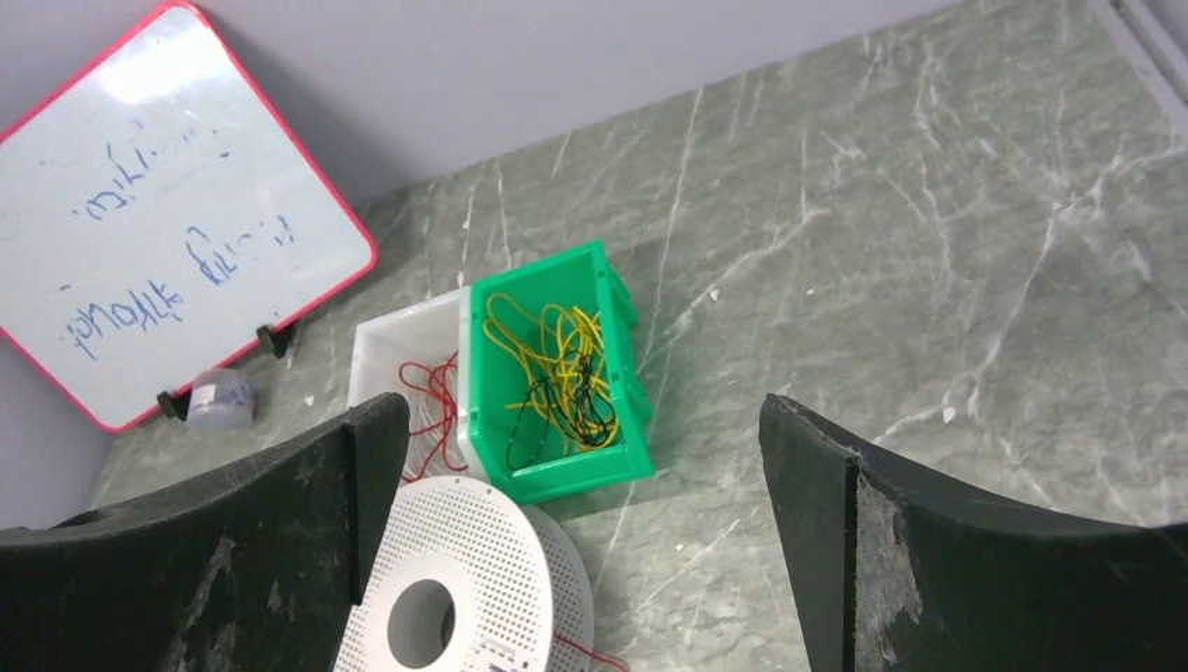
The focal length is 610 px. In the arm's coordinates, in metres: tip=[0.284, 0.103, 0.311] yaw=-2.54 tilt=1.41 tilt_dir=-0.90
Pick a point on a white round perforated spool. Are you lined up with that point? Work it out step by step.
White round perforated spool: at (460, 542)
Going straight down, the gripper lands at: (773, 581)
Offset right in the picture ≈ -0.200 m
Offset up in the picture ≈ 0.025 m
Picture right, in the arm's axes = (cos(yaw), sin(yaw)) = (cos(-2.54), sin(-2.54)) = (-0.824, -0.566)
Picture up, in the arm's axes = (-sin(yaw), cos(yaw)) = (0.566, -0.824)
Move = offset right · picture right + offset up · picture up = -0.200 · (-0.824, -0.566) + 0.025 · (0.566, -0.824) = (0.179, 0.093) m
New position = tip + move = (0.284, 0.103) + (0.179, 0.093) = (0.463, 0.196) m
Distance to move = √(0.179² + 0.093²) = 0.202 m
Lined up (within 0.02 m)? 0.202 ≥ 0.02, so no
